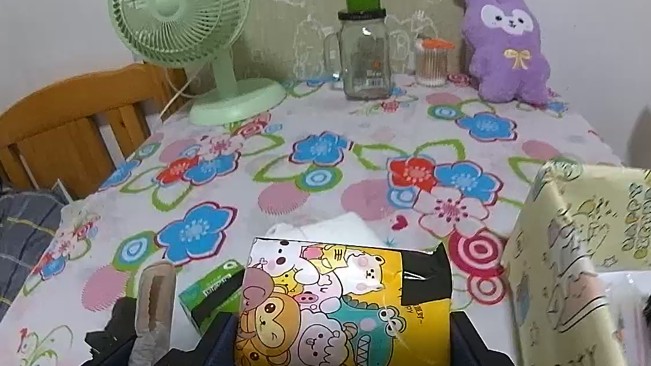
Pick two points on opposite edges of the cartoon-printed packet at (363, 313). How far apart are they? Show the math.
Physical span ~ 6.7 cm
Opposite edges: (241, 308), (449, 317)
Span in pixels = sqrt((449 - 241)**2 + (317 - 308)**2) = 208 px
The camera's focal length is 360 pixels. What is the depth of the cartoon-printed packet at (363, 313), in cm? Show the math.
Distance from the camera = focal length * physical span / span in pixels = 360 * 6.7 / 208 = 11.6 cm
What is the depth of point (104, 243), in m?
0.329
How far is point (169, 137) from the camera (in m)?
0.520
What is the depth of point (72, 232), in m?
0.352
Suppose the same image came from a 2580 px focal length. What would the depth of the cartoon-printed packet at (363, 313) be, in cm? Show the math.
Distance from the camera = focal length * physical span / span in pixels = 2580 * 6.7 / 208 = 83.1 cm
